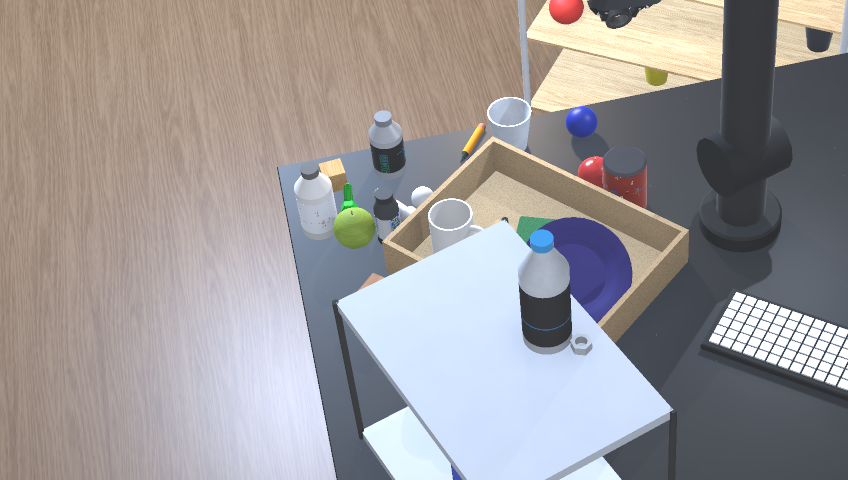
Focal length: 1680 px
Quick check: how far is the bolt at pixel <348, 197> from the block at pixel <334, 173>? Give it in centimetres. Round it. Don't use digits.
five centimetres

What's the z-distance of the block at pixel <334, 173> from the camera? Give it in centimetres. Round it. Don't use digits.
two hundred ninety-three centimetres

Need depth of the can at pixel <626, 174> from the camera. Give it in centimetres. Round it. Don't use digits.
two hundred seventy-six centimetres

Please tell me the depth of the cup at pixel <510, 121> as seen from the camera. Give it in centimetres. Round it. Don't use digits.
two hundred ninety-nine centimetres

